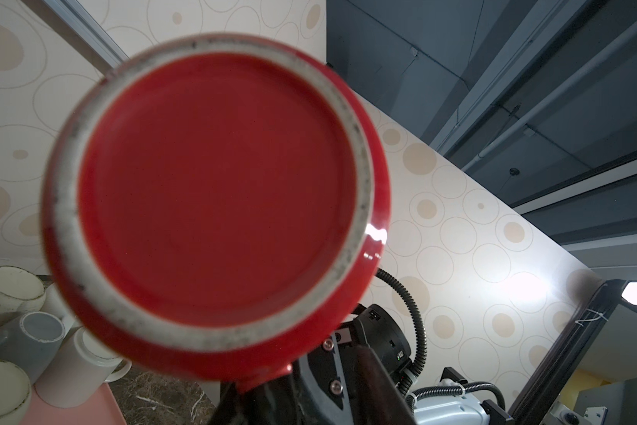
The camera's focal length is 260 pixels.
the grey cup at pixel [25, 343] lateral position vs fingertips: 0.350 m left
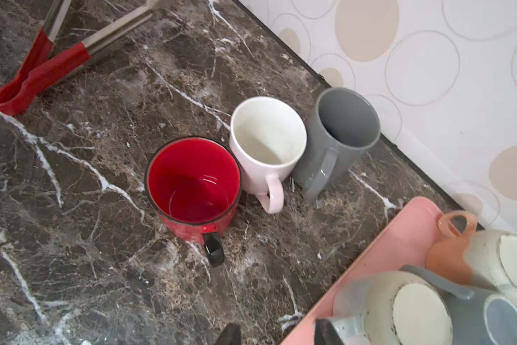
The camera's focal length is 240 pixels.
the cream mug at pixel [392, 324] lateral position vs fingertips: 0.105 m right
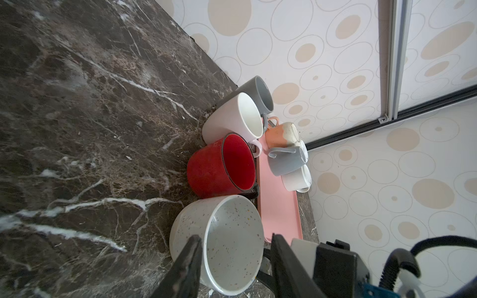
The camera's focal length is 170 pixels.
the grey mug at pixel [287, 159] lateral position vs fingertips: 0.162 m right
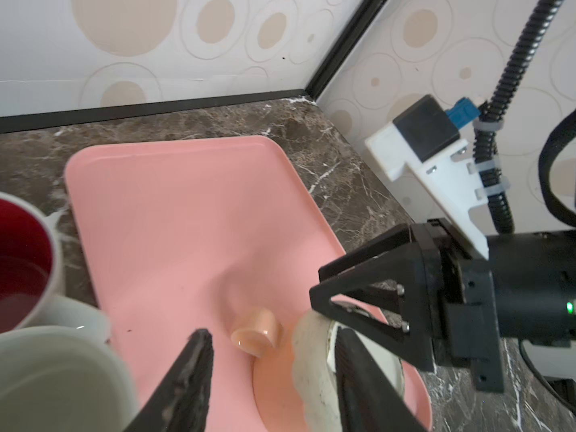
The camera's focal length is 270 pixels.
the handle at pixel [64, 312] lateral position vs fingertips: 0.110 m left
